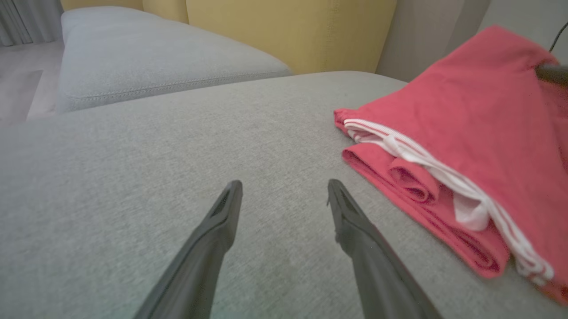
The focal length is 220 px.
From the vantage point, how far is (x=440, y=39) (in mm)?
640

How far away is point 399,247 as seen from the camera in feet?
0.415

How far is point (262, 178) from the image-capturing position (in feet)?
0.503

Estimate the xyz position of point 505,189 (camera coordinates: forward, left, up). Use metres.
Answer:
(0.148, -0.157, -0.014)

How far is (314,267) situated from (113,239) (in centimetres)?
10.3

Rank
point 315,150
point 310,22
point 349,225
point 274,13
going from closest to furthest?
point 349,225 < point 315,150 < point 310,22 < point 274,13

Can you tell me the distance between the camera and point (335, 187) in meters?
0.099

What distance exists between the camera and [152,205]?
125 millimetres

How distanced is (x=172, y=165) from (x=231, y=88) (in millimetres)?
199

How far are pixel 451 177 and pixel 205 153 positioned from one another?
17.9 cm

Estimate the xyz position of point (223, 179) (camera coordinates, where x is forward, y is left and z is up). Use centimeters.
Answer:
(14.8, 4.1, -0.6)

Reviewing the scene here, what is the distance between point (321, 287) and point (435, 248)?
0.263 feet

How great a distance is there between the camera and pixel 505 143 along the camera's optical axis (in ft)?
0.555

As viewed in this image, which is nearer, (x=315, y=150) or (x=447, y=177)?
(x=447, y=177)

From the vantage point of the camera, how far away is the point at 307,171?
16.5cm

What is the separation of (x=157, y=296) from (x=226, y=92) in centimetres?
27.9

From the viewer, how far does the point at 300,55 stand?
0.666 m

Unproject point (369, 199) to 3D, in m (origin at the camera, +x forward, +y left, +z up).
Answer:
(0.153, -0.060, -0.021)

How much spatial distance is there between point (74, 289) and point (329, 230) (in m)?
0.124

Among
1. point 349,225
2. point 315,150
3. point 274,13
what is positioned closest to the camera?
point 349,225

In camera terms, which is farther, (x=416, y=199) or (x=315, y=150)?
(x=315, y=150)

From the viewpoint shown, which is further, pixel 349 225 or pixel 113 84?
pixel 113 84

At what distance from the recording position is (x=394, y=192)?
0.521 feet
